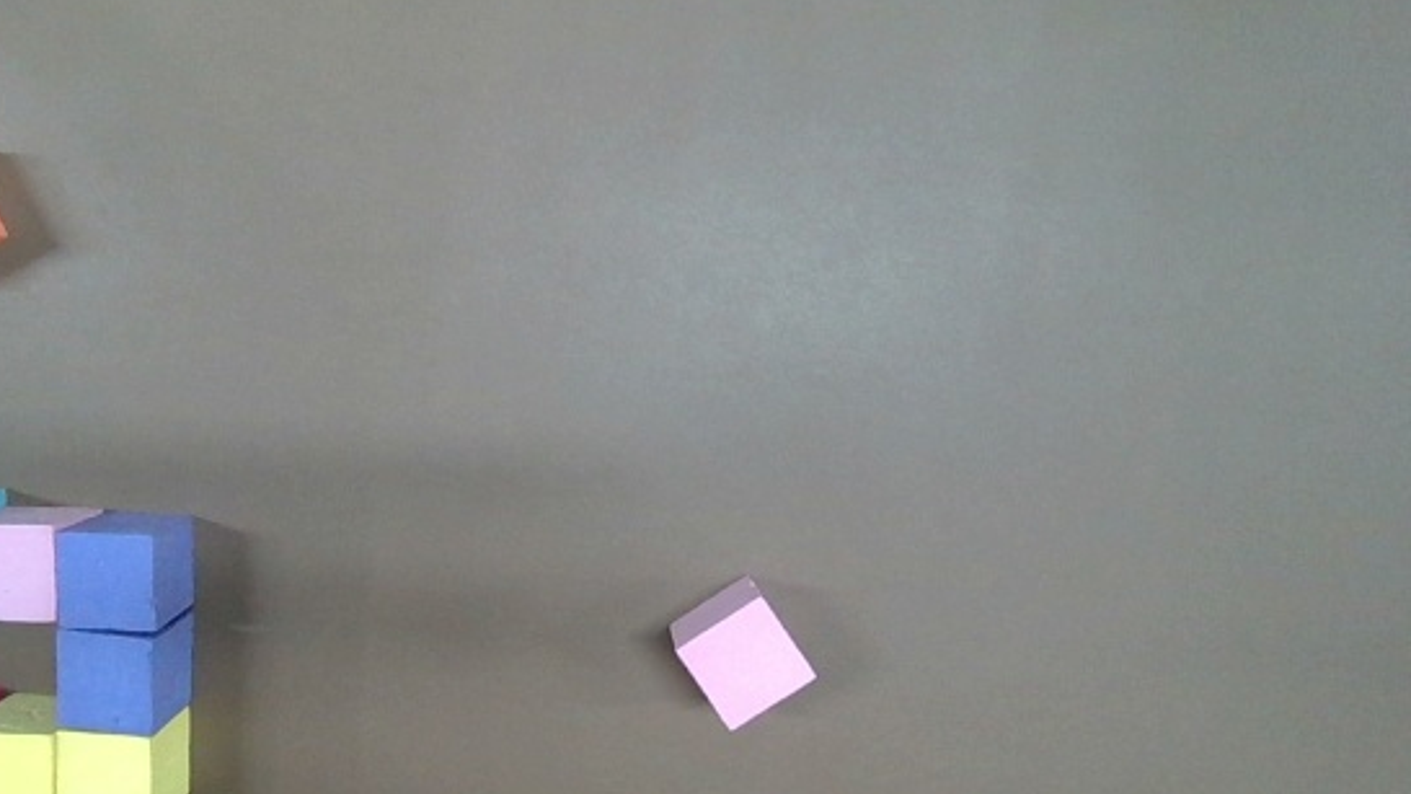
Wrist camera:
- Held up as a printed transparency and seen from its printed side, which side of the yellow block at pixel column 122, row 782 would the pink block at pixel column 735, row 647 be on, right or left?
- right
- Moving from the pink block at pixel column 735, row 647 to the yellow block at pixel column 122, row 782, does the horizontal pixel coordinate increase?
- no
- If the photo were a map with north at the top, would the yellow block at pixel column 122, row 782 be south of the pink block at pixel column 735, row 647?
- yes
